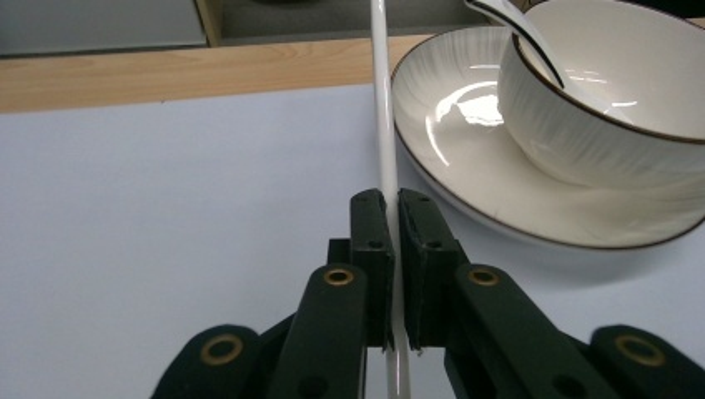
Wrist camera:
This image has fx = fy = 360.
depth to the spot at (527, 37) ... 16.7 cm
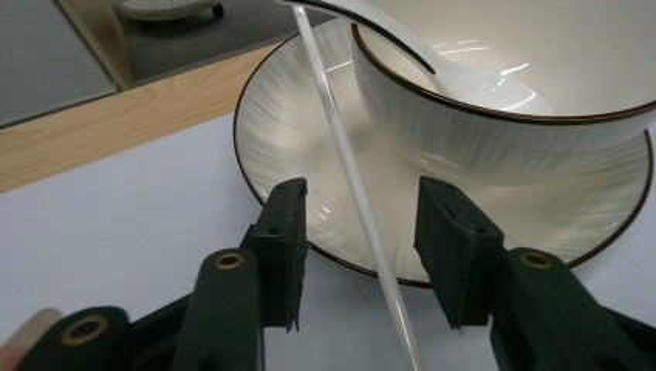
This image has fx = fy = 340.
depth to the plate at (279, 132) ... 17.4 cm
